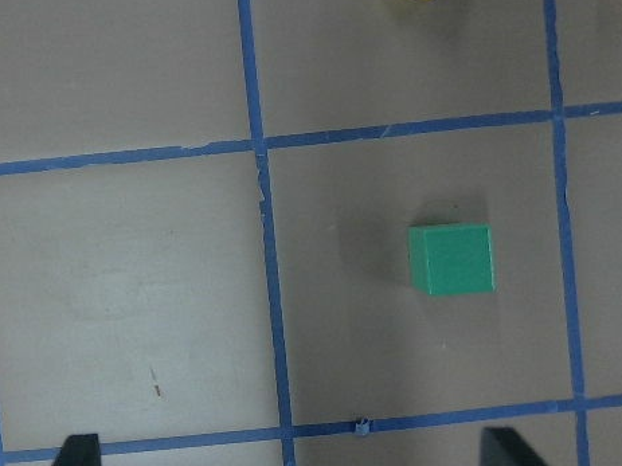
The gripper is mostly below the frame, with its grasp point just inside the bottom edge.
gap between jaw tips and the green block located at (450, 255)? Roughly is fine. Roughly 0.33 m
